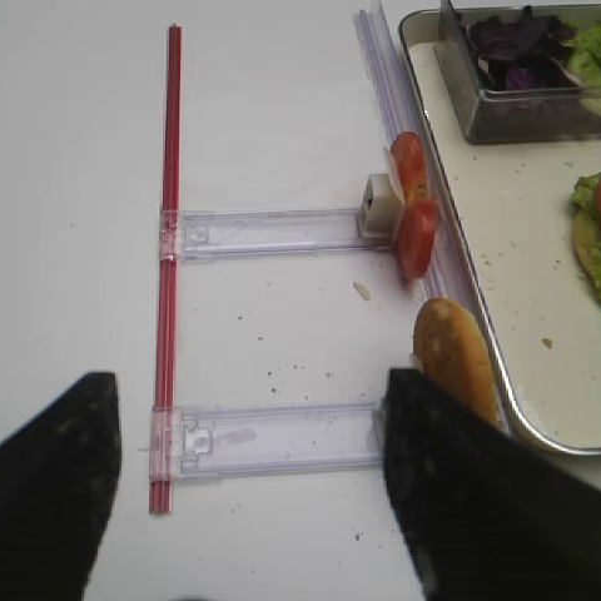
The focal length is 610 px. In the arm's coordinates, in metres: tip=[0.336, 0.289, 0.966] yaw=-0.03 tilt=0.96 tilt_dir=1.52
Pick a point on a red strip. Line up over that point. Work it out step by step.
Red strip: pixel (168, 269)
Going straight down, the gripper lands at: (237, 570)
Offset right in the image ≈ -0.045 m
Offset up in the image ≈ 0.175 m
Image right, in the arm's axes = (cos(yaw), sin(yaw)) = (cos(-0.03), sin(-0.03)) = (1.000, -0.030)
Image up, in the arm's axes = (-sin(yaw), cos(yaw)) = (0.030, 1.000)
Move = offset right × image right + offset up × image up = -0.045 × (1.000, -0.030) + 0.175 × (0.030, 1.000) = (-0.040, 0.176) m
Target = tip + move = (0.336, 0.289) + (-0.040, 0.176) = (0.296, 0.465) m
Length of the move = √((-0.040)² + 0.176²) = 0.180 m
Lined up already (within 0.02 m)? 0.180 ≥ 0.02, so no
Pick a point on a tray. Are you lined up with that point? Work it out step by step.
Tray: pixel (571, 372)
Going straight down, the gripper lands at: (237, 570)
Offset right in the image ≈ 0.189 m
Offset up in the image ≈ 0.101 m
Image right, in the arm's axes = (cos(yaw), sin(yaw)) = (cos(-0.03), sin(-0.03)) = (1.000, -0.030)
Image up, in the arm's axes = (-sin(yaw), cos(yaw)) = (0.030, 1.000)
Move = offset right × image right + offset up × image up = 0.189 × (1.000, -0.030) + 0.101 × (0.030, 1.000) = (0.192, 0.095) m
Target = tip + move = (0.336, 0.289) + (0.192, 0.095) = (0.528, 0.384) m
Length of the move = √(0.192² + 0.095²) = 0.214 m
Lined up (within 0.02 m)? 0.214 ≥ 0.02, so no
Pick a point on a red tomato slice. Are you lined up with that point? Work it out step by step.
Red tomato slice: pixel (418, 224)
Going straight down, the gripper lands at: (237, 570)
Offset right in the image ≈ 0.101 m
Offset up in the image ≈ 0.170 m
Image right, in the arm's axes = (cos(yaw), sin(yaw)) = (cos(-0.03), sin(-0.03)) = (1.000, -0.030)
Image up, in the arm's axes = (-sin(yaw), cos(yaw)) = (0.030, 1.000)
Move = offset right × image right + offset up × image up = 0.101 × (1.000, -0.030) + 0.170 × (0.030, 1.000) = (0.106, 0.167) m
Target = tip + move = (0.336, 0.289) + (0.106, 0.167) = (0.442, 0.456) m
Length of the move = √(0.106² + 0.167²) = 0.198 m
Lined up (within 0.02 m)? 0.198 ≥ 0.02, so no
